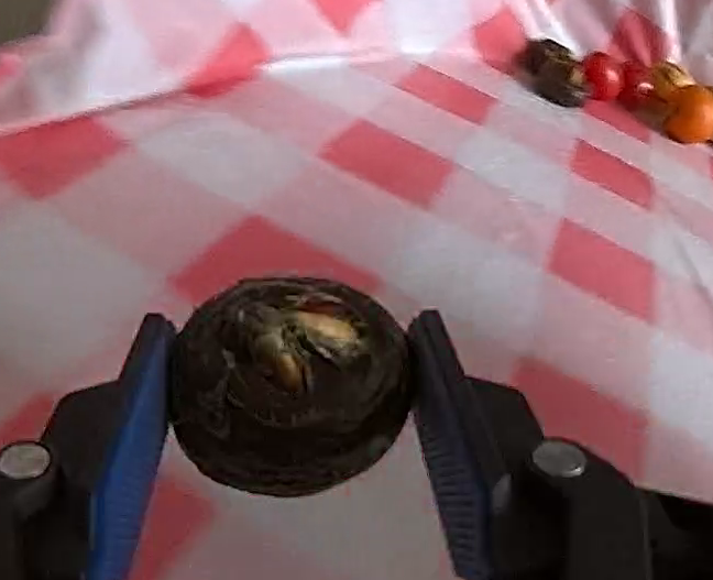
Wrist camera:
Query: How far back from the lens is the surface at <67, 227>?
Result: I'd estimate 21.6 centimetres.
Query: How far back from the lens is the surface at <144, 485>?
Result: I'd estimate 9.3 centimetres.
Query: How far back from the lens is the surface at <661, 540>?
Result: I'd estimate 7.4 centimetres.
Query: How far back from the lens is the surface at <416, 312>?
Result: I'd estimate 24.4 centimetres.
